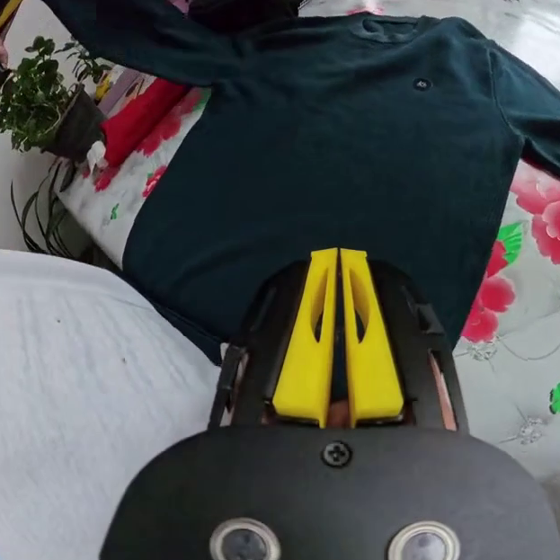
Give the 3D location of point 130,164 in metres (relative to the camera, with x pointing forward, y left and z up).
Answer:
(0.631, 0.451, 0.321)

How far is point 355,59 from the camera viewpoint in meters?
0.37

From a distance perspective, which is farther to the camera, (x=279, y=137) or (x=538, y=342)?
(x=279, y=137)

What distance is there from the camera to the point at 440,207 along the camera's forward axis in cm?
28.0

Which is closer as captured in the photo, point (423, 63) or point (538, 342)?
point (538, 342)

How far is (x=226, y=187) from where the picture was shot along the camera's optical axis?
426mm

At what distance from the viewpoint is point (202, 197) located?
446mm

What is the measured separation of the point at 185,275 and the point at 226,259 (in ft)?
0.28

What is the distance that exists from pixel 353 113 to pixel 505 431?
529 mm

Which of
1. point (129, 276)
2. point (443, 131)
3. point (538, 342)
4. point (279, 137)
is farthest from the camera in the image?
point (129, 276)

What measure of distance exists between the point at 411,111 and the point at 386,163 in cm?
11.3

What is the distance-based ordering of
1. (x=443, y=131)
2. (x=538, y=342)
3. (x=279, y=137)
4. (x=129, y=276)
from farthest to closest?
(x=129, y=276) > (x=279, y=137) > (x=443, y=131) > (x=538, y=342)

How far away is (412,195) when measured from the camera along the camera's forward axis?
298mm

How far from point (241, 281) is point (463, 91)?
49.8 centimetres

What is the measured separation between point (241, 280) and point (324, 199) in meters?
0.17

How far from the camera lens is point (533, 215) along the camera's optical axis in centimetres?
22.4

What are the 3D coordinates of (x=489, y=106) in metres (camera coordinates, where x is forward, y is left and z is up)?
(0.254, -0.336, 0.288)

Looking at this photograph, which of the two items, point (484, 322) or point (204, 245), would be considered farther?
point (204, 245)

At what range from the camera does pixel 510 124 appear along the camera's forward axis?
0.24 m

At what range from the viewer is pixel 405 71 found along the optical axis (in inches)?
12.65

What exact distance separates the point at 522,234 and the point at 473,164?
12.5cm

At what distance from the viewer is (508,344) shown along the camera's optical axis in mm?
226

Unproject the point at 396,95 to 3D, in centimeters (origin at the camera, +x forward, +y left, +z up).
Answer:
(32.2, -18.7, 31.4)
